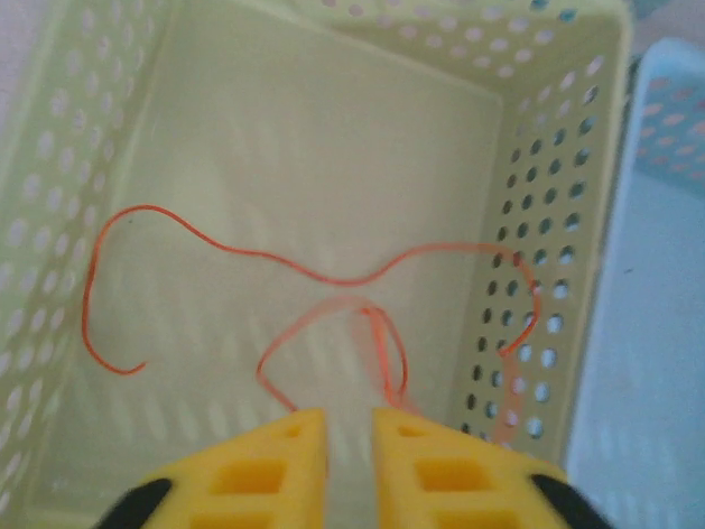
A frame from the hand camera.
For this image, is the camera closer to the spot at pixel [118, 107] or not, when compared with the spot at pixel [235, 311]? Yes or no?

Yes

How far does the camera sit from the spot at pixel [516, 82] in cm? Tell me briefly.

Estimated at 24.6 centimeters.

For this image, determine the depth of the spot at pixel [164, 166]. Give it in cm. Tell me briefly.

It's 21.0 centimeters away.

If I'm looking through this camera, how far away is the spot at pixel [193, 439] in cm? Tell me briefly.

It's 20.7 centimeters away.

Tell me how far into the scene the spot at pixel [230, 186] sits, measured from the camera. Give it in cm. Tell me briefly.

Around 21.8 centimeters.

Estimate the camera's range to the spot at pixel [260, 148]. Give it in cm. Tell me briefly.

Around 22.3 centimeters.

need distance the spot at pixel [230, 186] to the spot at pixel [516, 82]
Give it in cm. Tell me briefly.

approx 16.7 centimeters

